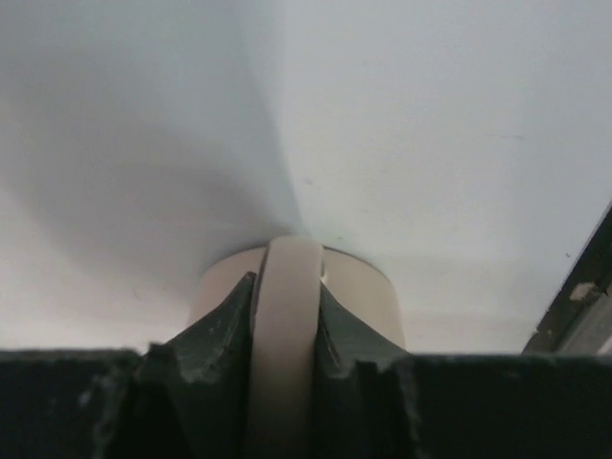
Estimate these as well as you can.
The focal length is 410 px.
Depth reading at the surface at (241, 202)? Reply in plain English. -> Close to 0.160m.
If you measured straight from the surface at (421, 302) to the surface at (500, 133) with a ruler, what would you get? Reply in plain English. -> About 0.099m, straight-line.
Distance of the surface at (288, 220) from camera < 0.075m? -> No
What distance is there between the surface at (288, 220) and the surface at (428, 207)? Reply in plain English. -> Close to 0.054m.
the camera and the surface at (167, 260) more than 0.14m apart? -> Yes
